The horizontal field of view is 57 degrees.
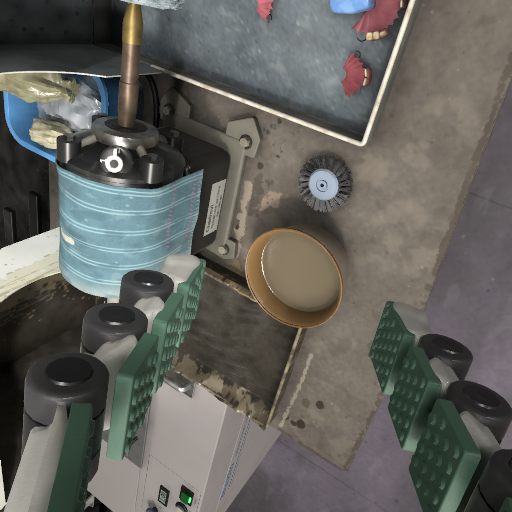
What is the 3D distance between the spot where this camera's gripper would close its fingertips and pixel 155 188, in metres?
0.316

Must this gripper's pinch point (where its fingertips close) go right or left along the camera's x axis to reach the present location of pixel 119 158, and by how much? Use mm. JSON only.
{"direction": "left", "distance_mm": 125}

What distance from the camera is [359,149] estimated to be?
482 mm

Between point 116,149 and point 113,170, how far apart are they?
0.018 meters

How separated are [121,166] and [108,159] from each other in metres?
0.012

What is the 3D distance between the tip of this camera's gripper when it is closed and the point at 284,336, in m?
0.474

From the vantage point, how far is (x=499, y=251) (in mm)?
1190

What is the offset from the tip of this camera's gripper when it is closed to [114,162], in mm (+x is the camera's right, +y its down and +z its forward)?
(-130, -103, 247)

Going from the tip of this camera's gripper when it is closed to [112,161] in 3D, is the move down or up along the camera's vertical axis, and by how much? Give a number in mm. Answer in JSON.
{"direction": "up", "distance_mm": 103}

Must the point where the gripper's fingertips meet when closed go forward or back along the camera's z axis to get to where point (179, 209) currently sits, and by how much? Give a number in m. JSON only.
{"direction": "forward", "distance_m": 0.329}

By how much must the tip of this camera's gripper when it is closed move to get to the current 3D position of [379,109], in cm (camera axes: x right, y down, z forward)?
(10.5, -16.1, 29.0)

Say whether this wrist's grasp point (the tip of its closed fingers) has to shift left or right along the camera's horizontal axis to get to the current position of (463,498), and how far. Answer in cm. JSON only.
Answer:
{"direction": "right", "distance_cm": 3.5}

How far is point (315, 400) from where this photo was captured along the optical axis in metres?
0.639

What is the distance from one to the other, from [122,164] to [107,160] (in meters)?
0.012

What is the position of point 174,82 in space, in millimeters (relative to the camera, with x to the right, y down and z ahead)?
(-99, -211, 570)

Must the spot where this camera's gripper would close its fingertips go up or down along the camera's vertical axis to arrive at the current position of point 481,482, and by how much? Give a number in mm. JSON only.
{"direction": "down", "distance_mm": 21}

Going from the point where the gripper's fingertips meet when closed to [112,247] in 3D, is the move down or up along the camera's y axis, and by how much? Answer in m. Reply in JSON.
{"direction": "up", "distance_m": 0.032}

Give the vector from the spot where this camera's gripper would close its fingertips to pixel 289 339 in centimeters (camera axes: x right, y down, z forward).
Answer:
(3.3, 8.5, 46.3)

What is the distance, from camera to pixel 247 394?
0.688 metres

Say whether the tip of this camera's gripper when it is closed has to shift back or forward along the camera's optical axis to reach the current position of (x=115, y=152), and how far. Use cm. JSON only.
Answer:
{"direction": "forward", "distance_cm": 24.4}
